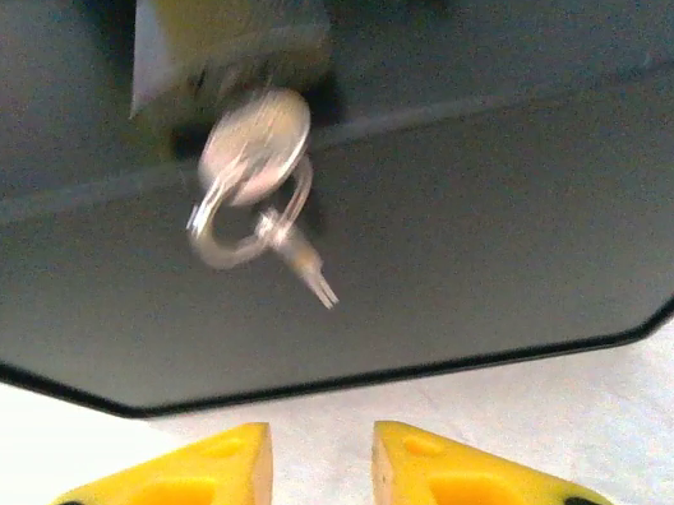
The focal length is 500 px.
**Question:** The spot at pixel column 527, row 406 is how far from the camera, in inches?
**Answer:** 8.6

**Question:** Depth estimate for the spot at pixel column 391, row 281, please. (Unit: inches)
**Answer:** 5.4

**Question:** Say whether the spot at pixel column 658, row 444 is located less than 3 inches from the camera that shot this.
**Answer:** no

